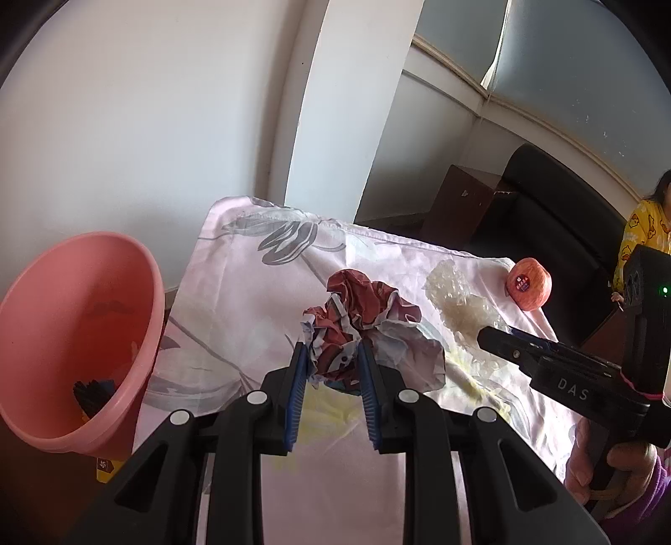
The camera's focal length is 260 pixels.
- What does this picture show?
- A black gripper reaches toward a crumpled red and silver wrapper on a cloth-covered surface, with a pink bin to the left and another handheld gripper holding clear crumpled plastic on the right.
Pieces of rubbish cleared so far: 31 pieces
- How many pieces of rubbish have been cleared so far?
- So far, 31 pieces have been cleared.
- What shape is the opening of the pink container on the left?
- Its opening is round.
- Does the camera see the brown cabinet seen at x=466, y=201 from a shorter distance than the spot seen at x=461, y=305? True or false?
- false
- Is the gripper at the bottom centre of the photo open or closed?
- The gripper is open, with a gap between its two fingers.
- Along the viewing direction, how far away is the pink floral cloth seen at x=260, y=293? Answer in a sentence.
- Measured from the camera, the pink floral cloth seen at x=260, y=293 is 23.7 cm away.
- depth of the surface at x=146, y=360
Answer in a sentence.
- The camera sees the surface at x=146, y=360 at a depth of 13.1 cm.
